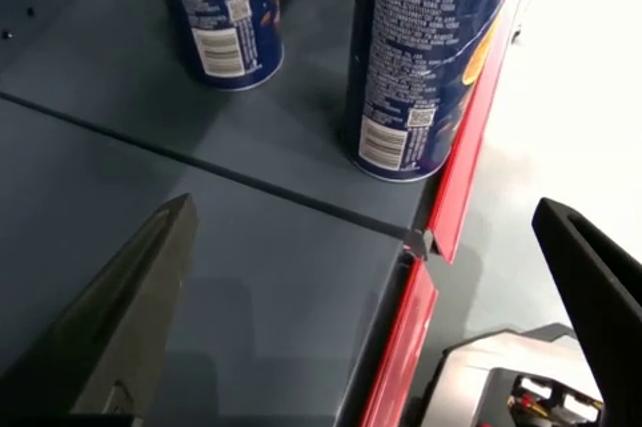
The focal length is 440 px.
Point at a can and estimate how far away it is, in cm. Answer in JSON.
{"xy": [425, 25], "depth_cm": 17.3}
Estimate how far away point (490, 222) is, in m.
1.180
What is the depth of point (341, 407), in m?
0.203
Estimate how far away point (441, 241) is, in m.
0.260
